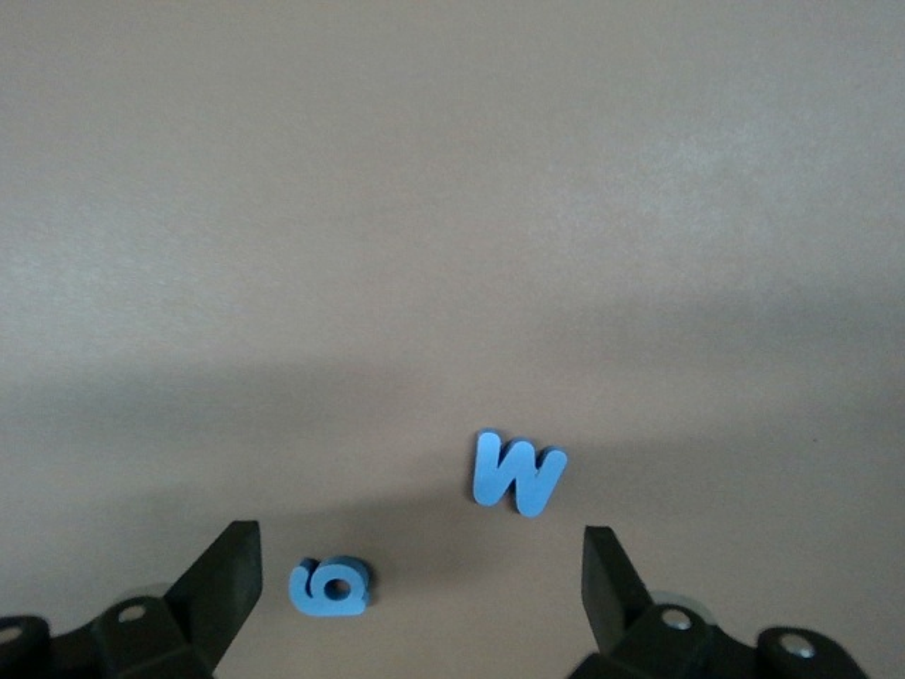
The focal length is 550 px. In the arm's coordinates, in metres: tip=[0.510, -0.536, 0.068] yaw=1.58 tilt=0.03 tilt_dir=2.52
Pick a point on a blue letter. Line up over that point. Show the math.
Blue letter: at (535, 474)
Spot straight below the gripper: (430, 477)
Error right in the picture ≈ 0.045 m
Error up in the picture ≈ 0.003 m
Picture right, in the arm's axes = (cos(yaw), sin(yaw)) = (cos(1.58), sin(1.58)) = (-0.009, 1.000)
Picture up, in the arm's axes = (-sin(yaw), cos(yaw)) = (-1.000, -0.009)
Move = error right · picture right + error up · picture up = 0.045 · (-0.009, 1.000) + 0.003 · (-1.000, -0.009) = (-0.003, 0.045) m
Target = tip + move = (0.510, -0.536) + (-0.003, 0.045) = (0.507, -0.491) m
Distance to move = √((-0.003)² + 0.045²) = 0.045 m
Already lined up (within 0.02 m)? 0.045 ≥ 0.02, so no
